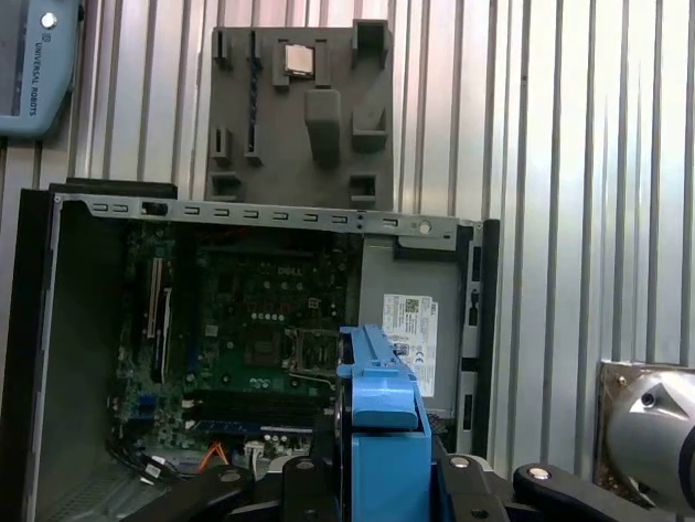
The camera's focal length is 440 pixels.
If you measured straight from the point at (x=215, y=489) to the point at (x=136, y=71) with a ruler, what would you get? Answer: 53.6 centimetres
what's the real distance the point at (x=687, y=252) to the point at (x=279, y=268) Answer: 47.3 centimetres
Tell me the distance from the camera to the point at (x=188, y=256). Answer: 44.5 centimetres
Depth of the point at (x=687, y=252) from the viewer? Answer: 50.8 centimetres
